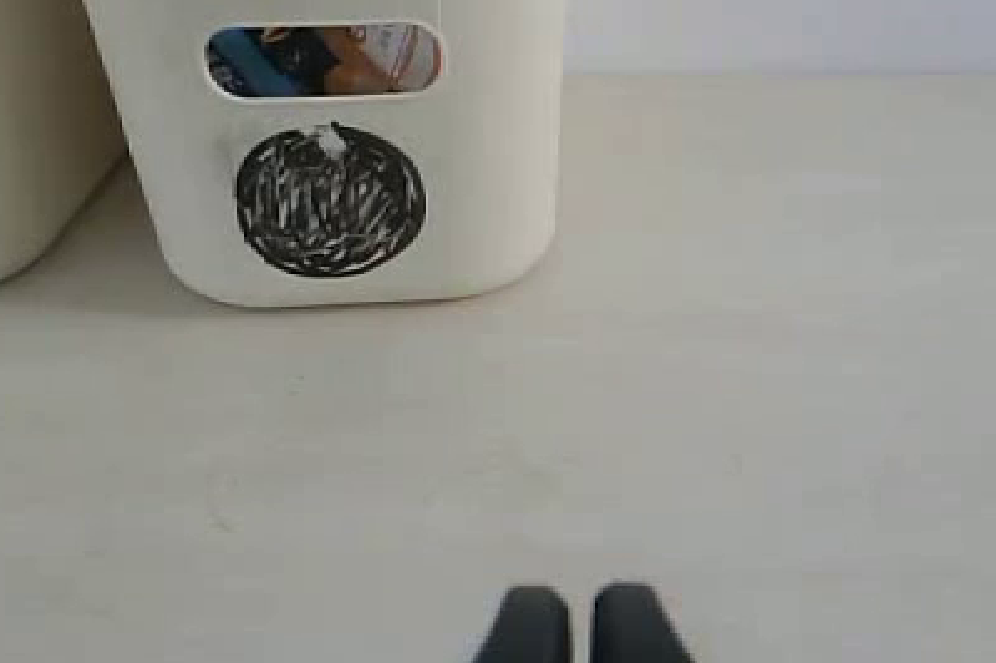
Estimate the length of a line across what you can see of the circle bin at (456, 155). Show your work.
True size ≈ 15.7 cm
Edges: (103, 51), (561, 51)
Size in the image = 561 - 103 = 458 px
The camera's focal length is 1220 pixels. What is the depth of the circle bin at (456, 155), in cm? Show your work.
Depth = focal length × true size / size in the image = 1220 × 15.7 / 458 = 41.8 cm
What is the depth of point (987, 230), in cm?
53.3
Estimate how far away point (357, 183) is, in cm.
44.3
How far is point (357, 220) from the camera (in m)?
0.453
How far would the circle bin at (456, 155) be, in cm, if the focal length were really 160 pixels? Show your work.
Depth = focal length × true size / size in the image = 160 × 15.7 / 458 = 5.5 cm
